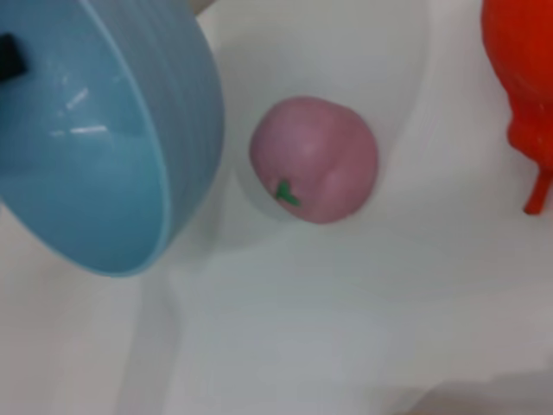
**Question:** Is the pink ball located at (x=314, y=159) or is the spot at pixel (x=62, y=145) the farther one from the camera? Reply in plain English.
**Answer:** Between the pink ball located at (x=314, y=159) and the spot at pixel (x=62, y=145), the one lying at greater depth is the spot at pixel (x=62, y=145).

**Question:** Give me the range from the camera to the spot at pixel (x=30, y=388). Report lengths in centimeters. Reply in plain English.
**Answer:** The camera depth at the spot at pixel (x=30, y=388) is 54.4 cm.

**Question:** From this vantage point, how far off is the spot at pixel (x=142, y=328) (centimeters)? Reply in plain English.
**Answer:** Relative to the camera, the spot at pixel (x=142, y=328) sits at a depth of 39.8 cm.

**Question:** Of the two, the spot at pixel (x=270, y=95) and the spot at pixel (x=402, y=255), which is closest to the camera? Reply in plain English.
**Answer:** Between the spot at pixel (x=270, y=95) and the spot at pixel (x=402, y=255), the one that comes first in depth is the spot at pixel (x=402, y=255).

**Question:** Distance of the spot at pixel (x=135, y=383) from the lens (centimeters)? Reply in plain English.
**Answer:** The spot at pixel (x=135, y=383) is at a depth of 39.2 cm.

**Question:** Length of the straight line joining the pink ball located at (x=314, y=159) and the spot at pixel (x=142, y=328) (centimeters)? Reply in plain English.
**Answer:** Going straight from the pink ball located at (x=314, y=159) to the spot at pixel (x=142, y=328) covers 23.2 cm.

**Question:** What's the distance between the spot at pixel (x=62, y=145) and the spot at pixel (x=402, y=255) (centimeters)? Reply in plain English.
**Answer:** The distance of the spot at pixel (x=62, y=145) from the spot at pixel (x=402, y=255) is about 19.9 cm.

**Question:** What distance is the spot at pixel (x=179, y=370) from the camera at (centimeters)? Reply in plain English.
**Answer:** The picture puts the spot at pixel (x=179, y=370) at a depth of 35.3 cm.

